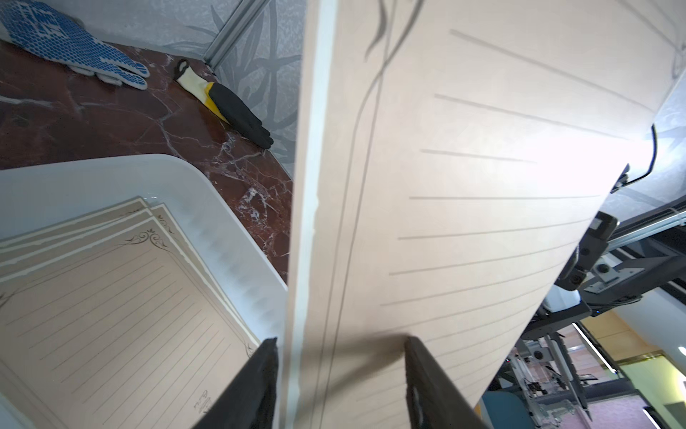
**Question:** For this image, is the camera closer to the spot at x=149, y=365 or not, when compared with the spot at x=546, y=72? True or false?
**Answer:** False.

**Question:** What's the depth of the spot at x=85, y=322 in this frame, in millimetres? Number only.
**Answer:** 231

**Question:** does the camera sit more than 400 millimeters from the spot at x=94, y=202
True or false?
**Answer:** False.

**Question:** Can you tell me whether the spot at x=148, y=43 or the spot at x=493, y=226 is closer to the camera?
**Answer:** spot at x=493, y=226

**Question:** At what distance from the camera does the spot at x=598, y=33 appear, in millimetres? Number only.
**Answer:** 67

